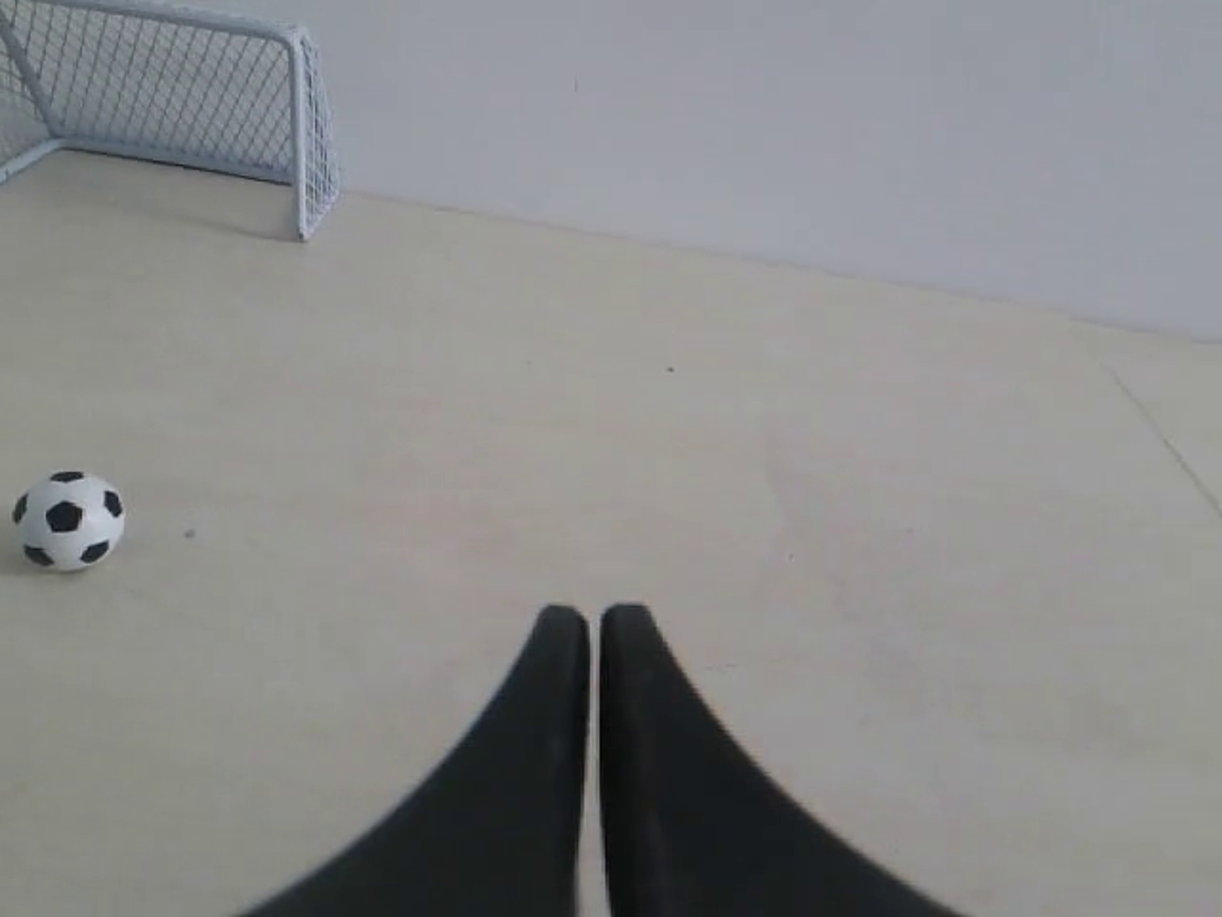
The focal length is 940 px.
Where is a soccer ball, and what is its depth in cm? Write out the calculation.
Pixel: (69, 516)
Edge pixels: (55, 475), (85, 565)
Apparent size = sqrt((85 - 55)**2 + (565 - 475)**2) = 95 px
True size ~ 3.4 cm
Distance = focal length * true size / apparent size = 940 * 3.4 / 95 = 33.6 cm
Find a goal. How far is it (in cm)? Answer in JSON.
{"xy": [117, 77], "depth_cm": 61.0}
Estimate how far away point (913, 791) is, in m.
0.33
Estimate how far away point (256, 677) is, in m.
0.32
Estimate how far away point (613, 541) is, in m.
0.41
